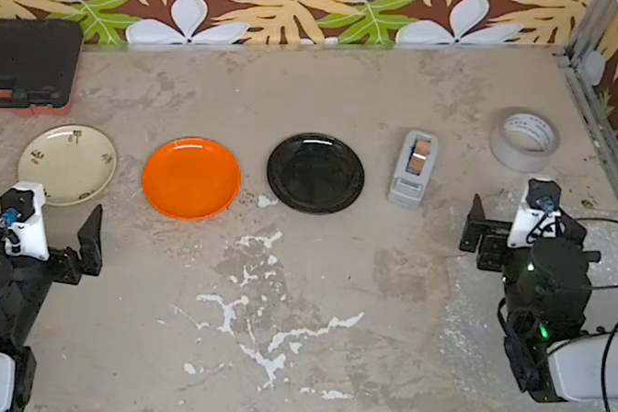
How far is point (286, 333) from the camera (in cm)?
90.3
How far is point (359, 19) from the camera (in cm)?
122.4
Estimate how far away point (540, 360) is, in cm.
69.6
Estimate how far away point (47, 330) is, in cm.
90.6
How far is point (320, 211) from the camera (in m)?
0.994
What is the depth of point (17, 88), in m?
1.094
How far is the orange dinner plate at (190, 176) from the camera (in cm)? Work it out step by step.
Physical size ~ 16.4 cm
Opposite edges: (138, 176), (243, 176)
Size in pixels = 243 - 138 = 105 px
Focal length ~ 670 px
Distance from the camera = focal length * physical size / size in pixels = 670 * 16.4 / 105 = 104.6 cm
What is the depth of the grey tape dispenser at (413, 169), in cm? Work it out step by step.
Physical size ~ 12.8 cm
Opposite edges: (400, 208), (426, 130)
Size in pixels = sqrt((426 - 400)**2 + (208 - 130)**2) = 82 px
Distance from the camera = focal length * physical size / size in pixels = 670 * 12.8 / 82 = 104.6 cm
